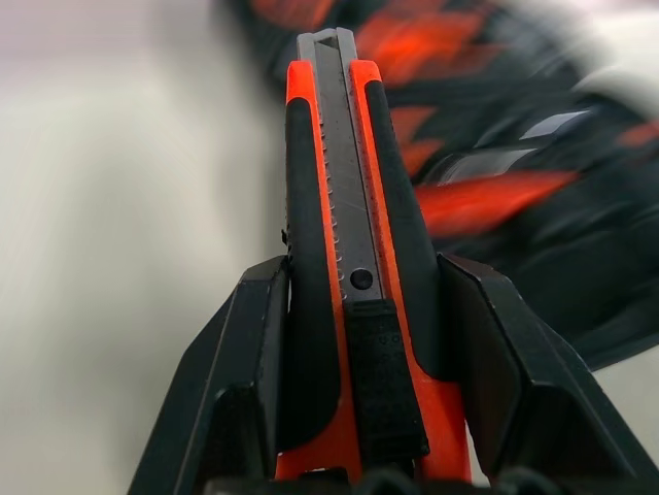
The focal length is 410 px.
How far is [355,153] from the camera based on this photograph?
114 millimetres

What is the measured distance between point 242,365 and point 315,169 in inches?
2.51

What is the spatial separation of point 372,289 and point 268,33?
0.522 feet

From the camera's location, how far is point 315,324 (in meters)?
0.083

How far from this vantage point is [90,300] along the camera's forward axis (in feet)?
0.385

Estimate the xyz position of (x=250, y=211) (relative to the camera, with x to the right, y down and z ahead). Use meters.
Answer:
(-0.028, -0.013, 0.143)

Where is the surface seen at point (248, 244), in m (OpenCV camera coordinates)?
(-0.027, -0.001, 0.134)

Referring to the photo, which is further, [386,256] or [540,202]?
[540,202]

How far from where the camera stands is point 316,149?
0.115 m

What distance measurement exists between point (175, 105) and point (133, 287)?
0.088 meters

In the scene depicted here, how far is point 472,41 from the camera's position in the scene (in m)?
0.217

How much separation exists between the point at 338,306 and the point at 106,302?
7.5 cm

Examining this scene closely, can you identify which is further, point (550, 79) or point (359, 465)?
point (550, 79)

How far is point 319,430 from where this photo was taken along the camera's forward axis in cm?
7.1

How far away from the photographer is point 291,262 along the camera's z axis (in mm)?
94

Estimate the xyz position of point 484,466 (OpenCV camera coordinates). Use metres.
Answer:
(0.025, 0.036, 0.066)

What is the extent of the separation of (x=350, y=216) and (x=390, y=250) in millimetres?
15

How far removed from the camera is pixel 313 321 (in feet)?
0.273

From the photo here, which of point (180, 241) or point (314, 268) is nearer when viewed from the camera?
point (314, 268)

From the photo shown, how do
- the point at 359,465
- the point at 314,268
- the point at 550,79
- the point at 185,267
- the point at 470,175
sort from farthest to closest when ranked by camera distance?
the point at 550,79, the point at 470,175, the point at 185,267, the point at 314,268, the point at 359,465

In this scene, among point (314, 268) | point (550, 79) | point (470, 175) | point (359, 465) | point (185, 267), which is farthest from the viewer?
point (550, 79)

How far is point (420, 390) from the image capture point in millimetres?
74

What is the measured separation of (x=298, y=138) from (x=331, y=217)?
0.030 m
